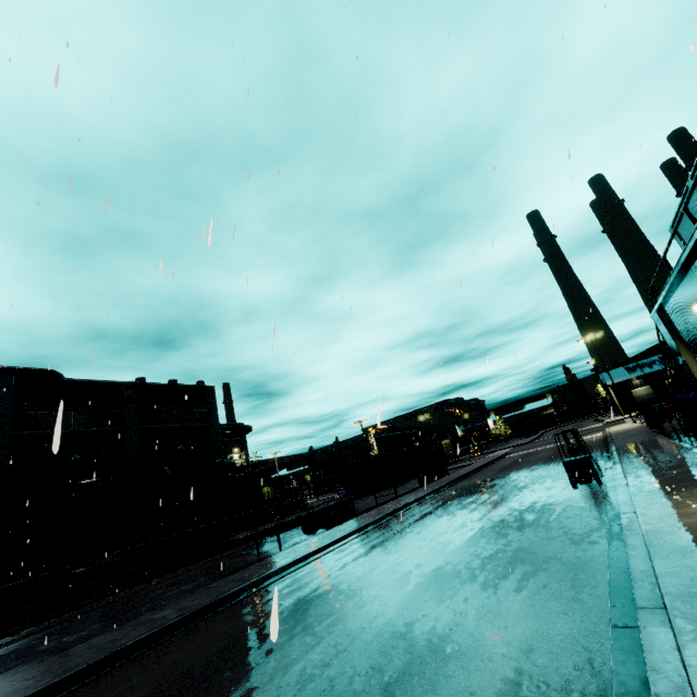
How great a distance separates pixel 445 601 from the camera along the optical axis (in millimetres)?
7176

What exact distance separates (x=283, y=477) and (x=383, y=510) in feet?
104

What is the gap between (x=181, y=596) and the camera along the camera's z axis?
1562 cm

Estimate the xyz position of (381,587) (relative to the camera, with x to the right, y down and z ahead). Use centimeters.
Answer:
(86, 621, 905)

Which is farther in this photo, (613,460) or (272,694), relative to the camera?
(613,460)

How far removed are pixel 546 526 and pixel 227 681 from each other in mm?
9073

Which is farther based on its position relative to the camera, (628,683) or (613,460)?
(613,460)

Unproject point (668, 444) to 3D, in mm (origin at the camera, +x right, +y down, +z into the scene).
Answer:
(15735, 4745, 17156)

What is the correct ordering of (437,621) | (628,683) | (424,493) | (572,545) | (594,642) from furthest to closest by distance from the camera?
(424,493)
(572,545)
(437,621)
(594,642)
(628,683)

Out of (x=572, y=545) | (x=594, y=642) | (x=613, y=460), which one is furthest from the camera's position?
(x=613, y=460)

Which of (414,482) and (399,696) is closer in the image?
(399,696)

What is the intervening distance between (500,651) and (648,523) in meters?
5.11

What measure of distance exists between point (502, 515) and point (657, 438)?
47.1 feet

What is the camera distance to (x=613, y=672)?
13.0 ft

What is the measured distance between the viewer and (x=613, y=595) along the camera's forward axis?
5.56 m

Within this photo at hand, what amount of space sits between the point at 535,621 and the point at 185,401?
34608 mm

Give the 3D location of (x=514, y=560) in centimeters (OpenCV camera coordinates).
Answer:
(400, 510, 840)

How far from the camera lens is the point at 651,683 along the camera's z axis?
3.40m

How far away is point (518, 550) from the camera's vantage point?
8984 mm

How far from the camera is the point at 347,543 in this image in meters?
16.0

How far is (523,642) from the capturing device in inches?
202

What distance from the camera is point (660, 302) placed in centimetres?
997

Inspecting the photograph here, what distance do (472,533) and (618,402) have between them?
2694 inches
